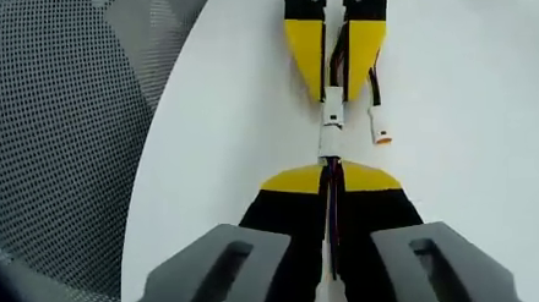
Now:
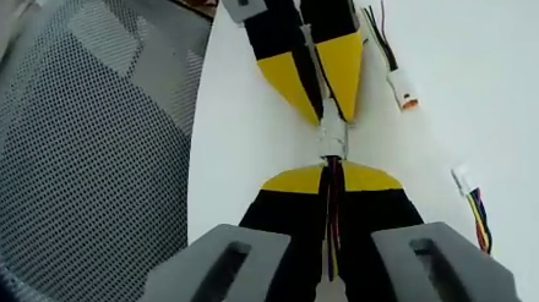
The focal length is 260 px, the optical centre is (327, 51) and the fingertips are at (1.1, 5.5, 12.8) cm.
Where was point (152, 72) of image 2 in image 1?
[127, 18]
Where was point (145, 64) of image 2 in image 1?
[121, 7]
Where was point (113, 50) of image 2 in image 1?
out of view
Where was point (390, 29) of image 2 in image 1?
[382, 65]
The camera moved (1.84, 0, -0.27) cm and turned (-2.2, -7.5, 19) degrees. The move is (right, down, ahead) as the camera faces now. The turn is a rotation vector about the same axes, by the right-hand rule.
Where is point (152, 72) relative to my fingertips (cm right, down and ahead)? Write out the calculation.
In image 1: (127, 18)
Lens distortion: too large to triangulate
Depth ~ 21.7 cm
Right of the camera ~ -17.5 cm
Down from the camera ~ 2.1 cm
From the fingertips = (right, down, depth) - fingertips = (-17.5, 2.1, 21.7) - (1.1, 5.5, 12.8) = (-18.6, -3.4, 8.9) cm
If I closed now, would that point be between the fingertips? no
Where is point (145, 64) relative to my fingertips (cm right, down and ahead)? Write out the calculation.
In image 1: (121, 7)
Lens distortion: too large to triangulate
Depth ~ 21.4 cm
Right of the camera ~ -18.3 cm
Down from the camera ~ 1.3 cm
From the fingertips = (right, down, depth) - fingertips = (-18.3, 1.3, 21.4) - (1.1, 5.5, 12.8) = (-19.4, -4.2, 8.6) cm
If I closed now, would that point be between the fingertips? no
